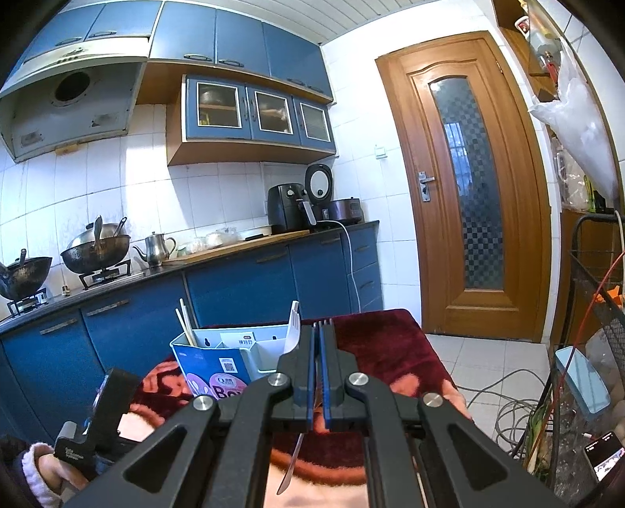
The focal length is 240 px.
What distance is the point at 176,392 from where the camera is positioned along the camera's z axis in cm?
35.3

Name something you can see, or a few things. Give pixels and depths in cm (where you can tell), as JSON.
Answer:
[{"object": "metal fork", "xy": [292, 466]}, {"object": "holder", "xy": [219, 359], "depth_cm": 26.9}, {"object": "wooden door", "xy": [467, 186], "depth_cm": 111.9}]

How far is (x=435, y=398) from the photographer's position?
6.1cm

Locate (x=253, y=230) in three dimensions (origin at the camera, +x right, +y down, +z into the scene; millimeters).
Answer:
(-301, -120, 1203)

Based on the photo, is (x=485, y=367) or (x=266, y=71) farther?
(x=266, y=71)

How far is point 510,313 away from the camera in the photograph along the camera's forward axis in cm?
102.2

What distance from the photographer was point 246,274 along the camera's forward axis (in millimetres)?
883

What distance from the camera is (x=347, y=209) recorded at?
1.471 metres

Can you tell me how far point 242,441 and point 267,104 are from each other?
59.28 inches

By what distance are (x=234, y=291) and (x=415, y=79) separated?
5.123ft

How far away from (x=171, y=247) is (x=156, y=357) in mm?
600

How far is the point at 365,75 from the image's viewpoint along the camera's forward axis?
1.339m

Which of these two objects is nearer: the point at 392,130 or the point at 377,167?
the point at 392,130

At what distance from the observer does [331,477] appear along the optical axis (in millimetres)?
163

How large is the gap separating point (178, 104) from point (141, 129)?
0.935 ft

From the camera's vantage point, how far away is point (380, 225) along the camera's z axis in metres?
1.560

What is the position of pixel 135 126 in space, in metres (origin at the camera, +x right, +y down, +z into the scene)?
(-0.961, -0.718, 0.925)

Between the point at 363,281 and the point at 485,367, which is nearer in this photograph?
the point at 485,367
